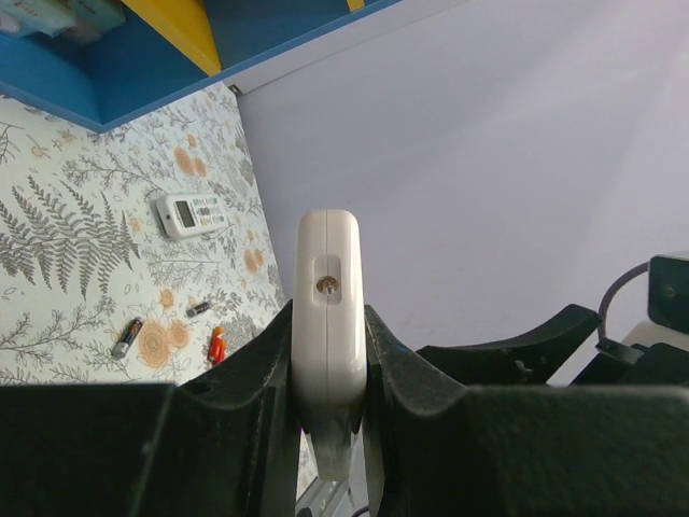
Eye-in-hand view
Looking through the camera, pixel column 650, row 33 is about 27.6 in away.
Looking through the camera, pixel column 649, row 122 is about 27.1 in away.
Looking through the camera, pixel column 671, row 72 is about 27.1 in away.
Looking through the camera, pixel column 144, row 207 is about 17.4 in away.
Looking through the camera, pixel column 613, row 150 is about 27.4 in away.
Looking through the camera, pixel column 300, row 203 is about 32.5 in away.
